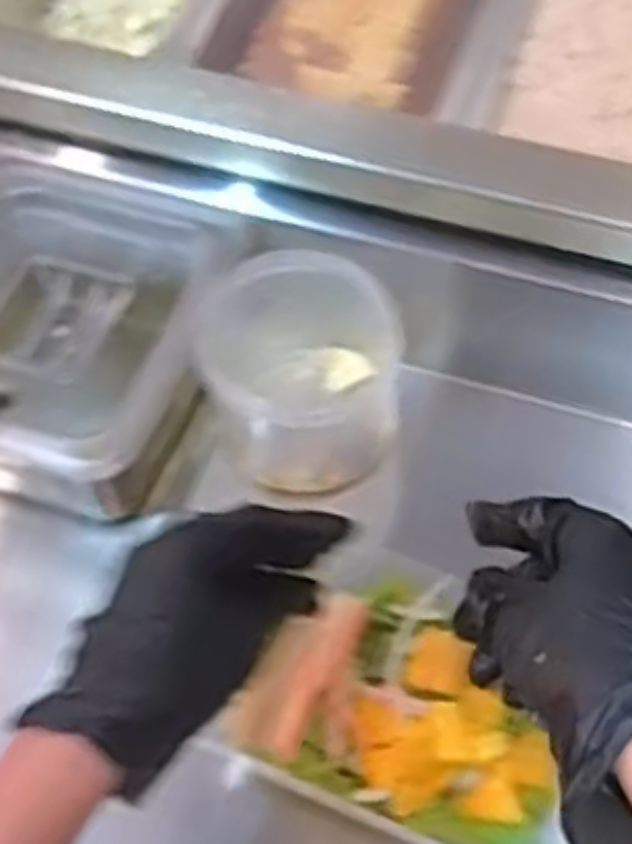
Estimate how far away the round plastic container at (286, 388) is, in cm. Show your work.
Endpoints: (298, 250), (298, 498)
Physical span ≈ 13.4 cm
Span in pixels = 498 − 250 = 248 px
Focal length ≈ 1180 px
Distance from the camera = focal length × physical span ÷ span in pixels = 1180 × 13.4 ÷ 248 = 63.8 cm
